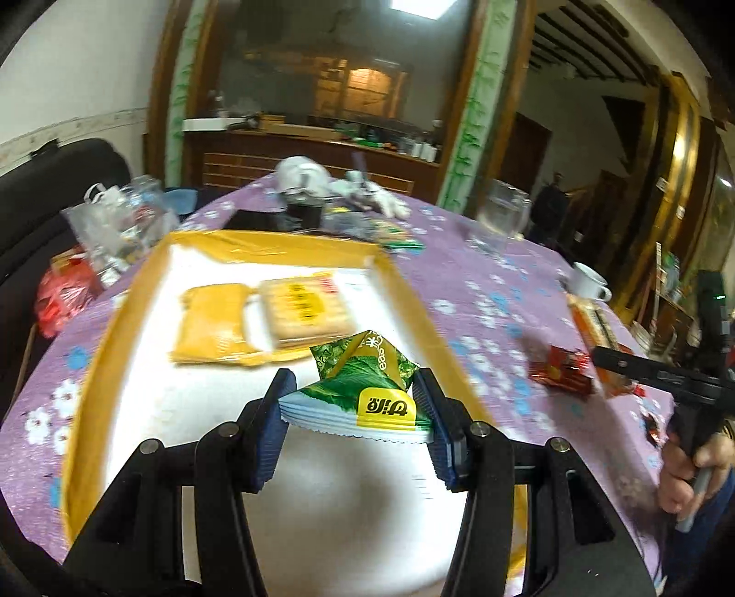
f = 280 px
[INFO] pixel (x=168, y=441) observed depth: 0.128 meters
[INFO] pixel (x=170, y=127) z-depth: 1.094 meters
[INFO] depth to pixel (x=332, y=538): 0.110 meters
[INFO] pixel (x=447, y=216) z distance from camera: 0.642 meters
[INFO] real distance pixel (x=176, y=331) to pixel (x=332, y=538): 0.187 meters
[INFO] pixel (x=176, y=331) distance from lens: 0.196 meters
